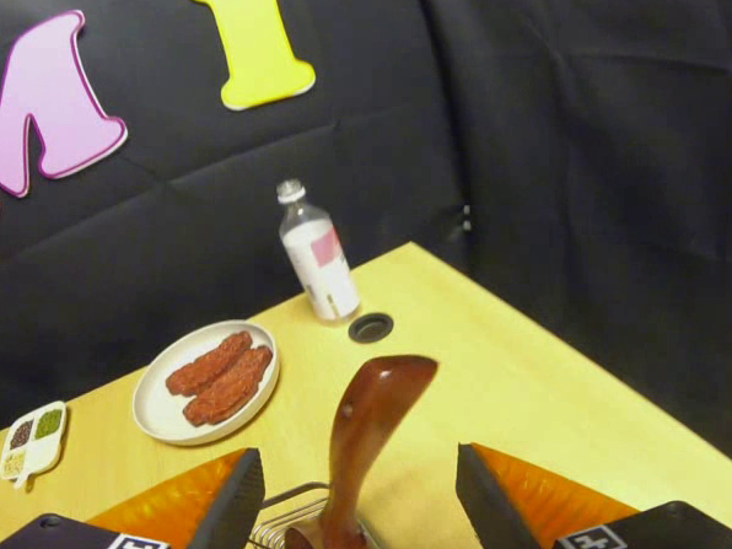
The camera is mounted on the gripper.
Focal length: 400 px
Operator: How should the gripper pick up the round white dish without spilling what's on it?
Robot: Hold the rim, keep it level
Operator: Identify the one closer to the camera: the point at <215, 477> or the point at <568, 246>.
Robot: point at <215, 477>
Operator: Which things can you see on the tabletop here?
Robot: Bottle, plate of food, wooden utensil, wire rack, small divided dish, black disc
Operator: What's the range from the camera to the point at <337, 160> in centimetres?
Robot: 70.8
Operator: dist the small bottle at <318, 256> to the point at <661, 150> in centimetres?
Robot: 60.2
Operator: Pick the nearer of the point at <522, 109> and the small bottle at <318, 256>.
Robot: small bottle at <318, 256>
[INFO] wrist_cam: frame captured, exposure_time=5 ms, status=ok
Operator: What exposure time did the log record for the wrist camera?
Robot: 5 ms
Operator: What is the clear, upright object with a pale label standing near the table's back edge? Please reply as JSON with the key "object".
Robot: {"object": "bottle"}
